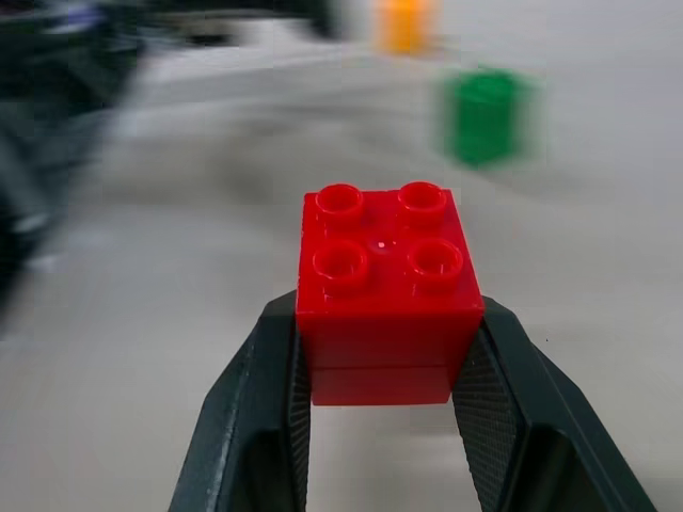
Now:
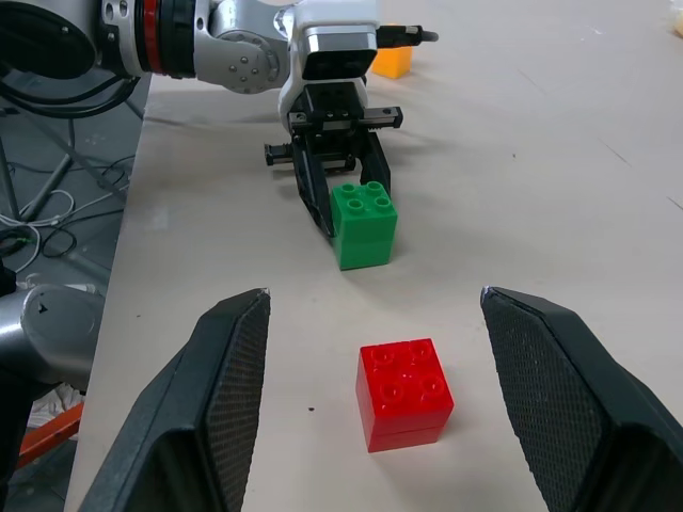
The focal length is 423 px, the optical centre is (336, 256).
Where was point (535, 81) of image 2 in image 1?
[591, 41]
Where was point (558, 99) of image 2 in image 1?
[626, 54]
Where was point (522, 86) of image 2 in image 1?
[575, 47]
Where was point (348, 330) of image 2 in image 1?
hidden
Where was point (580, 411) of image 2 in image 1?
on the gripper
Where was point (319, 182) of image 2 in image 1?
moved
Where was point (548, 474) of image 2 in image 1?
on the gripper
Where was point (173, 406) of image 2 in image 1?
on the gripper
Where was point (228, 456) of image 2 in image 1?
on the gripper
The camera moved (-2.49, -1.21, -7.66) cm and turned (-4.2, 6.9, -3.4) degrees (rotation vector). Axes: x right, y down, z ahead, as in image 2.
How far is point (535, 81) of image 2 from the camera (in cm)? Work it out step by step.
In image 1: (591, 41)
Lens distortion: small
Without the rotation = (591, 41) rotated by (4.2, -6.9, 3.4) degrees = (547, 30)
Disparity in y = 30 - 81 = -51 px
Pixels from centre = 30 - 256 = -226 px
Depth = (focal length * move down - pixels from centre * move ahead) / disparity = (423 * (-1.21) - (-226) * (-7.66)) / (-51) = (-511.83 - 1731.16) / (-51) = -2242.99 / (-51) = 44.0 cm
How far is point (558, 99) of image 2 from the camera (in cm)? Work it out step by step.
In image 1: (626, 54)
Lens distortion: small
Without the rotation = (626, 54) rotated by (4.2, -6.9, 3.4) degrees = (577, 47)
Disparity in y = 47 - 99 = -52 px
Pixels from centre = 47 - 256 = -209 px
Depth = (focal length * move down - pixels from centre * move ahead) / disparity = (423 * (-1.21) - (-209) * (-7.66)) / (-52) = (-511.83 - 1600.94) / (-52) = -2112.77 / (-52) = 40.6 cm
